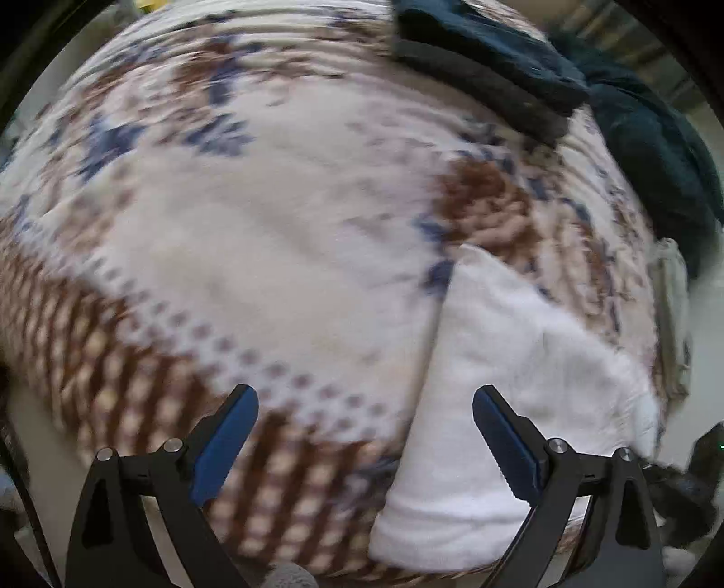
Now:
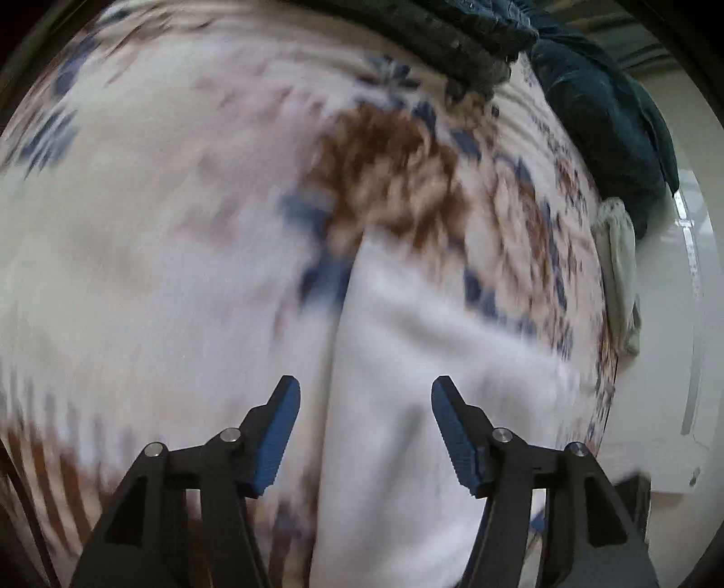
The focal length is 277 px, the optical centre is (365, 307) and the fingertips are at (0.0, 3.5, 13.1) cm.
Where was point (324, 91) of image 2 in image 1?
[438, 144]
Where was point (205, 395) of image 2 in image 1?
[357, 342]
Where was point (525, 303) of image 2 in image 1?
[584, 320]
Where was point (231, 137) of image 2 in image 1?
[379, 170]
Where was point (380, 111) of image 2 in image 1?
[476, 162]
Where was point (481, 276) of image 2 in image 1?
[551, 291]
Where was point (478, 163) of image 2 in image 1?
[547, 204]
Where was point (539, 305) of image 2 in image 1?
[597, 323]
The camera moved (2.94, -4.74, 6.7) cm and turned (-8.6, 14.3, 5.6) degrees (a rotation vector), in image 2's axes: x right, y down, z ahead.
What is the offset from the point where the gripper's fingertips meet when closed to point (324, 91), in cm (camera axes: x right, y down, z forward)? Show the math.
Match in image 1: (438, 144)
Lens distortion: too large to triangulate
Depth by eye: about 16.9 cm
Right of the camera: about -3.2 cm
Down from the camera: about -17.2 cm
Offset = (right, down, depth) - fingertips = (-3.2, -17.2, 16.9) - (0.0, 3.5, 13.1) = (-3.2, -20.7, 3.8) cm
Is that point where the fingertips would close? no
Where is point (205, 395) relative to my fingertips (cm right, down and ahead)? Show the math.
Match in image 1: (357, 342)
Lens distortion: too large to triangulate
Depth by eye: about 12.6 cm
Right of the camera: about -8.6 cm
Down from the camera: about 4.7 cm
Offset = (right, down, depth) - fingertips = (-8.6, 4.7, 12.6) - (0.0, 3.5, 13.1) = (-8.6, 1.2, -0.5) cm
Is that point where the fingertips would close? no
